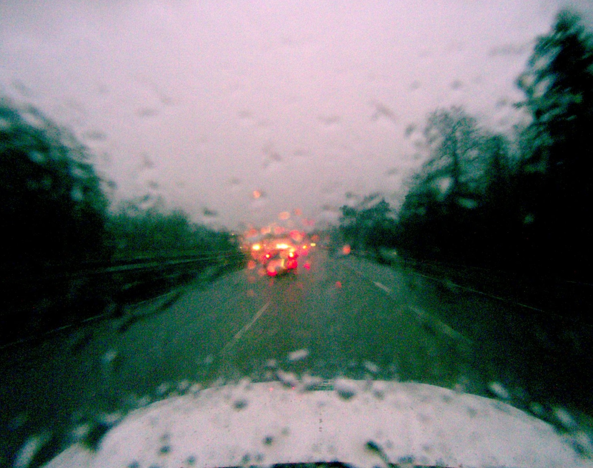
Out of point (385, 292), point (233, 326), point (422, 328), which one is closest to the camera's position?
point (422, 328)

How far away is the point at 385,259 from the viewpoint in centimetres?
3028

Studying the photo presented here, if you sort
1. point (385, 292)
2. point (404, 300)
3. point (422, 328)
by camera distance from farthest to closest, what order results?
point (385, 292), point (404, 300), point (422, 328)

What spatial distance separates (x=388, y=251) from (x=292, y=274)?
15999mm

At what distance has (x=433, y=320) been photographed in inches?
278

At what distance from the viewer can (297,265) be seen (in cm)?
1641

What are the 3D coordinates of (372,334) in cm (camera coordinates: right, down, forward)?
(129, 167, 597)

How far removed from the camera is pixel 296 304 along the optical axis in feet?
30.9

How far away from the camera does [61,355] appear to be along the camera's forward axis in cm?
535

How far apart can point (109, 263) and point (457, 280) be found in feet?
44.3

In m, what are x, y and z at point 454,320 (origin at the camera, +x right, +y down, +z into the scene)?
(3.20, 1.73, 7.09)

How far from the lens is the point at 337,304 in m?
9.17

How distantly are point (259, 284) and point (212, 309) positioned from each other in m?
7.68

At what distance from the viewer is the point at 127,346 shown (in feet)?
18.7

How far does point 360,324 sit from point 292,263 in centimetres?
991

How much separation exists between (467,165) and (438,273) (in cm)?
2297

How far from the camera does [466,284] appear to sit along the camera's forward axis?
14.3m

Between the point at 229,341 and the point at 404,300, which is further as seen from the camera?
the point at 404,300

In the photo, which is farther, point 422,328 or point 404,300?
point 404,300

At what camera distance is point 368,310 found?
8.14 m

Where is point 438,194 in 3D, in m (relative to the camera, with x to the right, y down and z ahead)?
(14.87, -4.11, 37.04)

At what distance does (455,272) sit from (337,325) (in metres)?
15.5

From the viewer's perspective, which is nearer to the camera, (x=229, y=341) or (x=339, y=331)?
(x=229, y=341)
